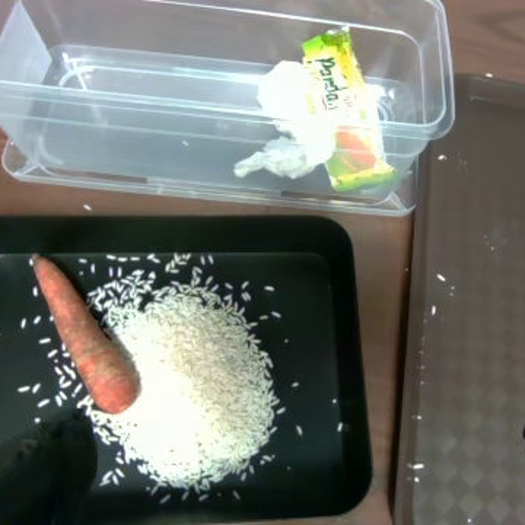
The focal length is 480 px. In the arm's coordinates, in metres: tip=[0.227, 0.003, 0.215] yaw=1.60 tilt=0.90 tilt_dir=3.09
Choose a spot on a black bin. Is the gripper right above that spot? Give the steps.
Black bin: pixel (347, 336)
Where the gripper would land: (268, 468)
Error right in the image ≈ 0.051 m
Error up in the image ≈ 0.086 m
Image right, in the arm's axes = (cos(yaw), sin(yaw)) = (cos(1.60), sin(1.60)) = (-0.029, 1.000)
Image up, in the arm's axes = (-sin(yaw), cos(yaw)) = (-1.000, -0.029)
Move = error right × image right + error up × image up = 0.051 × (-0.029, 1.000) + 0.086 × (-1.000, -0.029) = (-0.087, 0.049) m
New position = tip + move = (0.227, 0.003) + (-0.087, 0.049) = (0.140, 0.052) m
Length of the move = √((-0.087)² + 0.049²) = 0.100 m
Lined up (within 0.02 m)? 0.100 ≥ 0.02, so no
